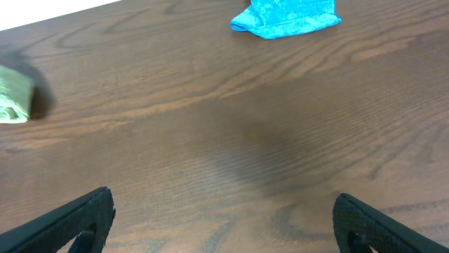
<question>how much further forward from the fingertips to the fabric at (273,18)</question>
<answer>About 384 millimeters.</answer>
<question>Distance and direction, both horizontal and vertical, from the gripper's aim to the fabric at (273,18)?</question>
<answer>91 millimeters to the right; 77 millimeters up.</answer>
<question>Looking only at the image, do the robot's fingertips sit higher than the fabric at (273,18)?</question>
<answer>No.</answer>
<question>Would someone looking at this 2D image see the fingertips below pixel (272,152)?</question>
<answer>Yes.</answer>
